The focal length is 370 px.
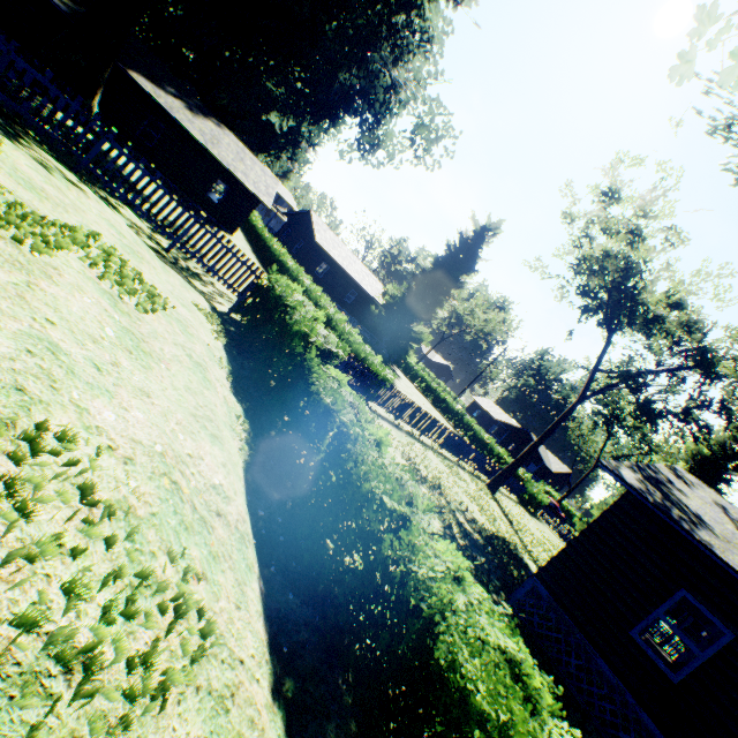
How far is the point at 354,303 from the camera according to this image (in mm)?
44062

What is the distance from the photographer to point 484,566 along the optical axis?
36.8ft

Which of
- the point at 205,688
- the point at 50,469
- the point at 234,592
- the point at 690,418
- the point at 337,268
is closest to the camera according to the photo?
the point at 50,469

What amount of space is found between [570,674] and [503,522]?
32.0 ft

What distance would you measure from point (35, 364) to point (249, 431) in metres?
4.22

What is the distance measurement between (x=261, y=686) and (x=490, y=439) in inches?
1543

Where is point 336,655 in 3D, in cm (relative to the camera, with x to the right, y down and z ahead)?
(-39, 343, 442)

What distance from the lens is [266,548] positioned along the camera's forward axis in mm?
4867

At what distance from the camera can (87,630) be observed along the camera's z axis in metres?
1.76

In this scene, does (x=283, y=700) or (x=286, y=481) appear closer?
(x=283, y=700)

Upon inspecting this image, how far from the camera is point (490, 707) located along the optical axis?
307cm

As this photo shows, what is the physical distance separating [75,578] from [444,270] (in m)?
42.5

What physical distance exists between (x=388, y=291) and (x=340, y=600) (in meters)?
40.8

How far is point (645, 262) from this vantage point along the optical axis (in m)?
20.9

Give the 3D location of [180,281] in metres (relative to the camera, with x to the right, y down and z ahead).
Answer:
(-4.81, -2.22, 9.41)

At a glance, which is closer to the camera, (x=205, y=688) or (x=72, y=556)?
(x=72, y=556)

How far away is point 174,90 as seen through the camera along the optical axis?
2552 cm

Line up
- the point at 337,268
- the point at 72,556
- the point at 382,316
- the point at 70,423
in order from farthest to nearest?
the point at 382,316, the point at 337,268, the point at 70,423, the point at 72,556

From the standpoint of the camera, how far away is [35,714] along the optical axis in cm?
143

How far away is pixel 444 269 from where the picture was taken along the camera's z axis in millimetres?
41156

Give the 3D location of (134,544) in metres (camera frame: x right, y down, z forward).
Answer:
(-1.45, 1.09, 2.29)

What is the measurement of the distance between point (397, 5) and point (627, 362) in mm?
27269
